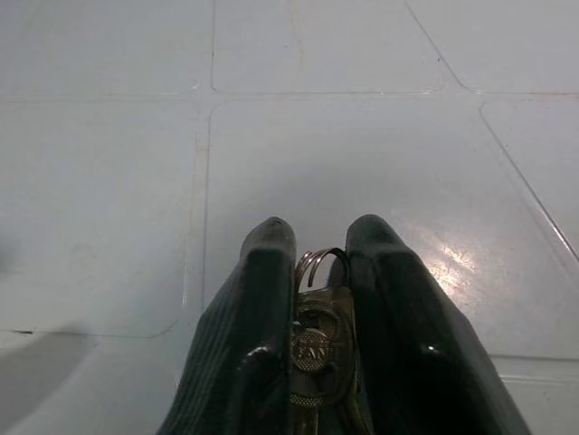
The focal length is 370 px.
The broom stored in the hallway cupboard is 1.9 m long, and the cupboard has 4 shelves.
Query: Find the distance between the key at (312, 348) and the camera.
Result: About 0.081 meters.
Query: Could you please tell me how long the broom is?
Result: 1.9 m
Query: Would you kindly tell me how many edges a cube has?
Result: A cube has 12 edges.
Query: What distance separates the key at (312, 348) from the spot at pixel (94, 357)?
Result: About 0.057 meters.
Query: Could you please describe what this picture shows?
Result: A gripper with two dark fingers is holding brass-coloured keys on a metal ring above a pale tiled surface.
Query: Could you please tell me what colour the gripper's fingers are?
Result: The gripper's fingers are black.
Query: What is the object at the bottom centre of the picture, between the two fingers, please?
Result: Keys on a ring
